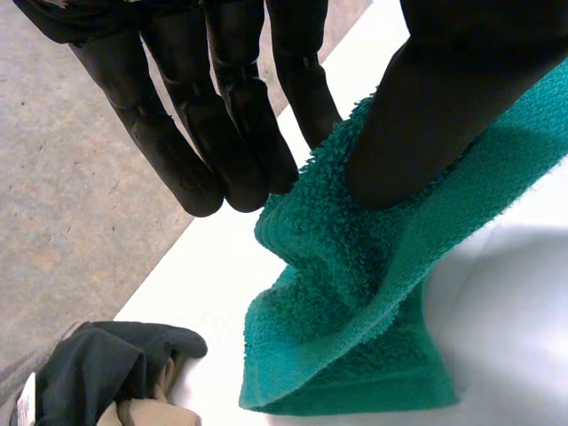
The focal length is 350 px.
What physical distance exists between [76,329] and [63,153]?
1.030 feet

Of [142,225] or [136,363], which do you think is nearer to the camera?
[136,363]

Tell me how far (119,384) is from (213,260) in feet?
0.763

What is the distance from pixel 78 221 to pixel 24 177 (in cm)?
10.0

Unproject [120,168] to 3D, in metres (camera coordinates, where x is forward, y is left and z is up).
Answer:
(0.592, 0.281, 0.082)

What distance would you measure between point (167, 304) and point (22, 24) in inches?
18.39

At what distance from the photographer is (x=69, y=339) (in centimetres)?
28.1

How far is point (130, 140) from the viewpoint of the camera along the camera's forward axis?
595 mm

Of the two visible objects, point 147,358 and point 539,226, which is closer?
point 539,226

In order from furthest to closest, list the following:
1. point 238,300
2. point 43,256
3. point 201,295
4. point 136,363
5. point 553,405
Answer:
1. point 43,256
2. point 201,295
3. point 238,300
4. point 136,363
5. point 553,405

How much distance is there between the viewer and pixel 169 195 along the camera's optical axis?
633mm

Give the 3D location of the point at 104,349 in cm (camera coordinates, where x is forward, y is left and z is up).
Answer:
(25.5, 13.3, -9.8)

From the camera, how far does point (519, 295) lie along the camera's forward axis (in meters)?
0.173

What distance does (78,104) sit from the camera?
555 mm

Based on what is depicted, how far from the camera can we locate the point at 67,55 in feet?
1.779

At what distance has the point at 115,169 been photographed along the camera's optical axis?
0.589m

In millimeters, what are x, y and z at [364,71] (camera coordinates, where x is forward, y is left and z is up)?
(592, -136, 247)

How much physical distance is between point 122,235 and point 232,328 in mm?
367

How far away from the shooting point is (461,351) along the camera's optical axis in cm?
17.2

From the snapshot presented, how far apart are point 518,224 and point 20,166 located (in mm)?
635

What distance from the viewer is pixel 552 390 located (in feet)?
0.462

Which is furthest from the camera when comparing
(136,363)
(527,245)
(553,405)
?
(136,363)
